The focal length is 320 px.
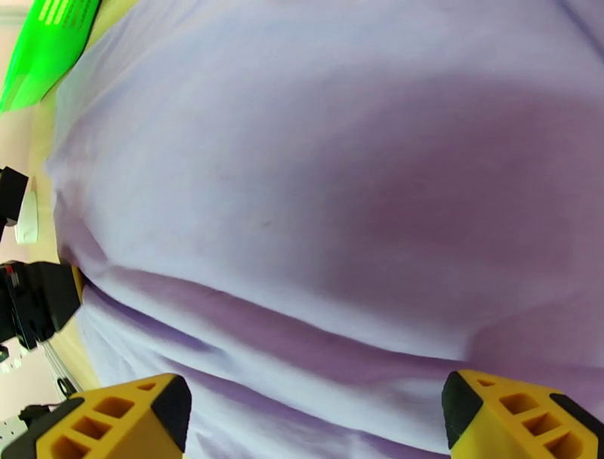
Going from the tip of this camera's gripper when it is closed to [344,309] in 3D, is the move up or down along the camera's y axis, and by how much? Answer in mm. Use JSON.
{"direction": "up", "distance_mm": 21}

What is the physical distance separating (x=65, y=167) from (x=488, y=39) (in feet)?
1.232

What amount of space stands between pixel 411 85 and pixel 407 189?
0.123 ft

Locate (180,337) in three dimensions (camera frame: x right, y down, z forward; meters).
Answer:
(-0.079, 0.060, 0.171)

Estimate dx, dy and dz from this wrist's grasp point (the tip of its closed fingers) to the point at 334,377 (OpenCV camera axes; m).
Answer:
(0.007, 0.011, 0.036)

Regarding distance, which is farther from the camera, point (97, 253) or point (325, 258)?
point (97, 253)

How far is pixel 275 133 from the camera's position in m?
0.126

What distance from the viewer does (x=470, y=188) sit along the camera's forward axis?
0.094 metres

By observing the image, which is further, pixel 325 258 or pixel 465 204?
pixel 325 258

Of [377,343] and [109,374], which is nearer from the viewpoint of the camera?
[377,343]

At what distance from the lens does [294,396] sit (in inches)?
5.41

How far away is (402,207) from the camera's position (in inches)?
4.16

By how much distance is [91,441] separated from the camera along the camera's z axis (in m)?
0.045

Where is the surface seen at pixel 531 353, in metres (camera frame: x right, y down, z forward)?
(0.079, 0.042, 0.087)

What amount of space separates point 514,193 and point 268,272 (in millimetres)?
101

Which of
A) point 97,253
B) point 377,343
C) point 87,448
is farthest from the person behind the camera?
point 97,253

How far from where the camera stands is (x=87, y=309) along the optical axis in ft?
0.769

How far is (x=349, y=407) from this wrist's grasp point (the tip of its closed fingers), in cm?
4.5

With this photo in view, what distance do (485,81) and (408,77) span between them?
28 mm

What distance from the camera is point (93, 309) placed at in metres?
0.222

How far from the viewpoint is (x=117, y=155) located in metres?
0.189

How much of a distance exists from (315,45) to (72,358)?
0.494m

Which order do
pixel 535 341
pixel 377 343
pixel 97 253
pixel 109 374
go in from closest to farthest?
1. pixel 535 341
2. pixel 377 343
3. pixel 97 253
4. pixel 109 374

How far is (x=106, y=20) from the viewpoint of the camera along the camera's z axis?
208 millimetres

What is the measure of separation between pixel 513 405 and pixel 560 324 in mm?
37

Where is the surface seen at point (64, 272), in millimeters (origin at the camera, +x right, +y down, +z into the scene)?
(-203, 28, 195)

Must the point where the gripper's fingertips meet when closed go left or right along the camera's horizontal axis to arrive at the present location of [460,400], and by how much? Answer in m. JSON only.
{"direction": "right", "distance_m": 0.043}
